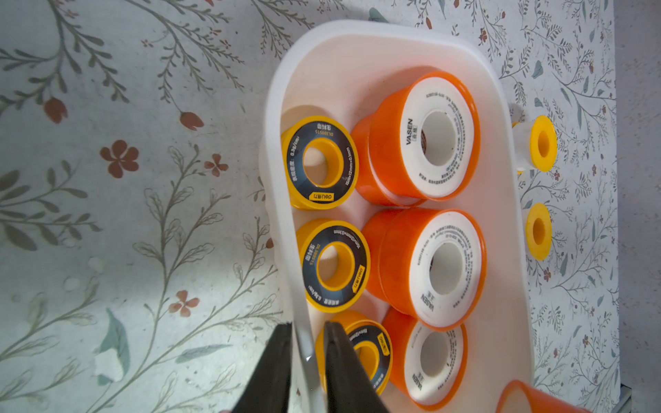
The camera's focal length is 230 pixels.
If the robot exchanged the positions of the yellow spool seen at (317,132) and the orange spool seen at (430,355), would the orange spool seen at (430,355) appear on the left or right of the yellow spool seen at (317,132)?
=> left
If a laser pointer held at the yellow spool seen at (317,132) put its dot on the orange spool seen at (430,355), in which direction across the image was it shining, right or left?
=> right
